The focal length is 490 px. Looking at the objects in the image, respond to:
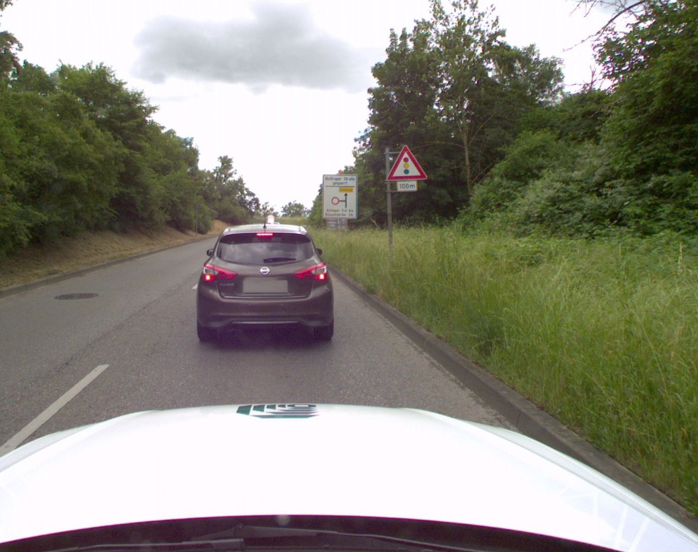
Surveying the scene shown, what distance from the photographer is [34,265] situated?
13157 millimetres

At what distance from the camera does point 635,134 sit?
562 inches

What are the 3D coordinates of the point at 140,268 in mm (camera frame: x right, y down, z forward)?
(-6836, -207, 14968)

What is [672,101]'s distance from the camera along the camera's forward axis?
14.6 m

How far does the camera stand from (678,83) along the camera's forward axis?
41.6 ft

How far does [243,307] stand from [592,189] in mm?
13327

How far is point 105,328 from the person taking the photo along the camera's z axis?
22.2 feet

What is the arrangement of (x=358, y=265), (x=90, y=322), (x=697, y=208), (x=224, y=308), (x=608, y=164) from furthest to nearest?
(x=608, y=164)
(x=697, y=208)
(x=358, y=265)
(x=90, y=322)
(x=224, y=308)

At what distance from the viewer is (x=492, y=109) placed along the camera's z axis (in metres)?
30.8

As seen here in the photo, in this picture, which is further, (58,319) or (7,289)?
(7,289)

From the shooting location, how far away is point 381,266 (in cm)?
1000

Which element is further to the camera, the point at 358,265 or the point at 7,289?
the point at 358,265

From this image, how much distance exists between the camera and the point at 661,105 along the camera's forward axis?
43.9 feet

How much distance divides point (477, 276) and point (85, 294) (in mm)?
8170

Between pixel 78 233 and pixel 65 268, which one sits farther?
pixel 78 233

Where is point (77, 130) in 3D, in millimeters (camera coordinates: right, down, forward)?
(-9433, -4926, 15152)

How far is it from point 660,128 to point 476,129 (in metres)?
20.5

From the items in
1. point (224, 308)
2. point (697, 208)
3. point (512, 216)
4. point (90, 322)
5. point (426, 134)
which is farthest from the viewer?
point (426, 134)

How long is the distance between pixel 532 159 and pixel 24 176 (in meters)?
20.2

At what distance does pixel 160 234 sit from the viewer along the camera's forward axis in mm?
29291

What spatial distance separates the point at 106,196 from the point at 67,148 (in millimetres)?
2764

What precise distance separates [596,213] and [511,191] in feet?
26.9

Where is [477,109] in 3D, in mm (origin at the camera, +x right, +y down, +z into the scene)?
(7682, -10262, 30862)
